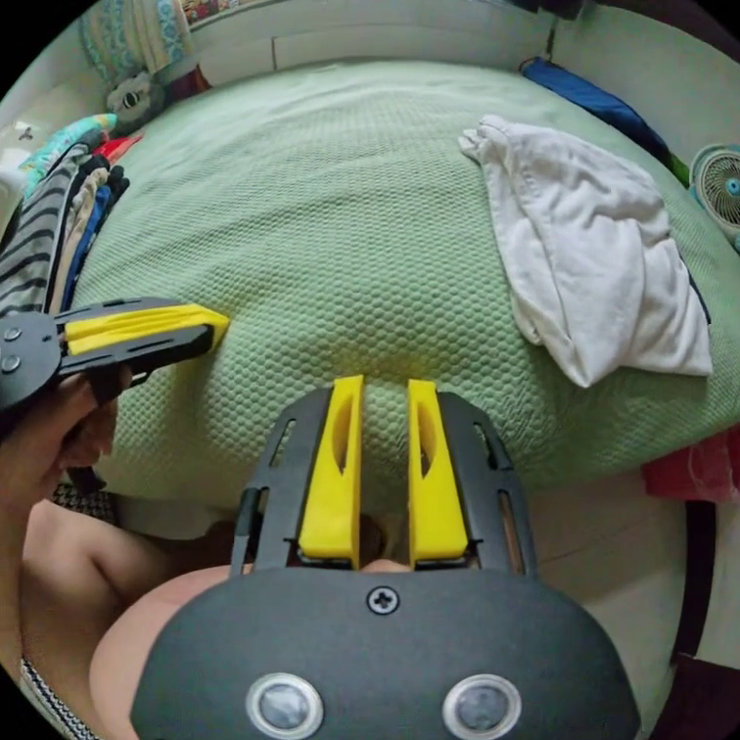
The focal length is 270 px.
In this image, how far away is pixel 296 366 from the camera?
174mm

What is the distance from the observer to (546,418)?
0.531 feet

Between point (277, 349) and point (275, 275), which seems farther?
point (275, 275)

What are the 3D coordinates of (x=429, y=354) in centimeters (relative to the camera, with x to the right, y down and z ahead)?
(3.7, -1.0, 16.8)

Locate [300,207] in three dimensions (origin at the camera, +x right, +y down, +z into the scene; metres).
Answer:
(-0.071, -0.162, 0.244)

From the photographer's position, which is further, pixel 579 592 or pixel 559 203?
pixel 579 592

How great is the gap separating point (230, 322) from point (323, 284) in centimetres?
7.9

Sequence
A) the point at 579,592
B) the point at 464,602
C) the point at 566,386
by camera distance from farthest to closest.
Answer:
the point at 579,592, the point at 566,386, the point at 464,602

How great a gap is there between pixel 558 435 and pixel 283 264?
250mm

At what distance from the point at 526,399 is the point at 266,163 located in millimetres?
400

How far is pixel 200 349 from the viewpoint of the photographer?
169 mm

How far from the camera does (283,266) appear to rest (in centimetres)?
21.1

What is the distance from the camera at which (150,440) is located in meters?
0.180

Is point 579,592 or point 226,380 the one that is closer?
point 226,380

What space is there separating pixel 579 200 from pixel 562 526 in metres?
0.717

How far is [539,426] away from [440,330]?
0.096m

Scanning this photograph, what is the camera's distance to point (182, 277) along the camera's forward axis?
0.755ft

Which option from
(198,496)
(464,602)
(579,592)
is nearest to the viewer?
(464,602)

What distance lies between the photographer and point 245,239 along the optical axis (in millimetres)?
239

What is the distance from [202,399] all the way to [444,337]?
0.175 meters

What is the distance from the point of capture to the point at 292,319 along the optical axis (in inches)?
7.38

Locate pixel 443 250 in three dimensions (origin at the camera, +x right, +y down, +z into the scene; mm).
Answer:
(56, -94, 198)

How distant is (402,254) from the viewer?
19.9 centimetres
